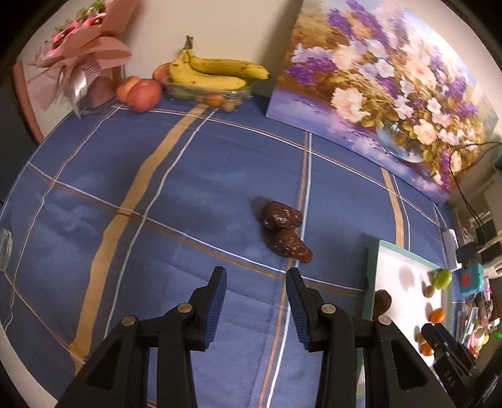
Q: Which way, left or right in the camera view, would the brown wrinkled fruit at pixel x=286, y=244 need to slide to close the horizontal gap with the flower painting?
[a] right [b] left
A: a
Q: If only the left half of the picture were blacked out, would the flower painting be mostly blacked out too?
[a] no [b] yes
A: a
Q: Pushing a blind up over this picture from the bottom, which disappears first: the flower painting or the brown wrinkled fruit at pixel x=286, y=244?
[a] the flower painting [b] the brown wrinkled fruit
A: b
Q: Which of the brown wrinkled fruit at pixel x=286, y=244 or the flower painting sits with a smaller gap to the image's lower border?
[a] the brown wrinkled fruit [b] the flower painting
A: a
